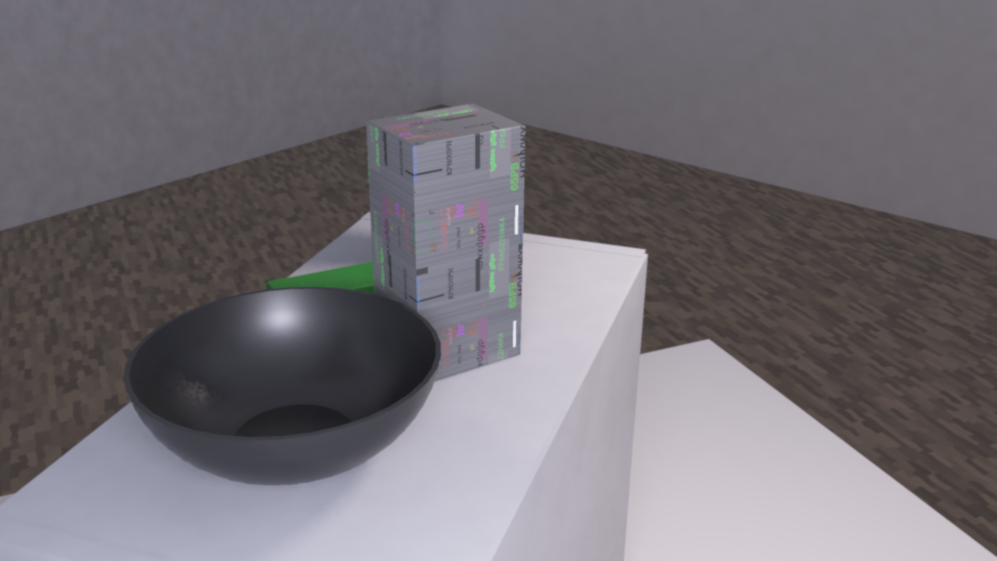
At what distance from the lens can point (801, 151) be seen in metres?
4.155

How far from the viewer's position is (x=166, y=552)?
51.4 cm

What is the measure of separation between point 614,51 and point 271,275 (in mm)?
2027

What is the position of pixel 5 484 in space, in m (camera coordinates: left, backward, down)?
(1.148, -2.354, 0.475)

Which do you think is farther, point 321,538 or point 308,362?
point 308,362

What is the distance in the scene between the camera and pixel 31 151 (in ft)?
12.330

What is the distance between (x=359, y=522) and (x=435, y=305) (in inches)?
6.30

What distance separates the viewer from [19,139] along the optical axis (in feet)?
12.176

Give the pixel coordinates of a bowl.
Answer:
(283, 382)

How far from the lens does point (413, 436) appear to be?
2.003 feet

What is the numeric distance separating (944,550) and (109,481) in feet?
3.216

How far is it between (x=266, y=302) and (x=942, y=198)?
3698mm

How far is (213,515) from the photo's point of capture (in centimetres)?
54.1

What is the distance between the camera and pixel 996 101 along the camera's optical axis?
3.610 meters

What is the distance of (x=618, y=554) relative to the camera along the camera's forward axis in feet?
3.140

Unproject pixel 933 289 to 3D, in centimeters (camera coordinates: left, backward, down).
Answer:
(-144.8, -336.2, 3.0)

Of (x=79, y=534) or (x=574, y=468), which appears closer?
(x=79, y=534)

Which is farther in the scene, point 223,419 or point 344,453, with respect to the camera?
point 223,419
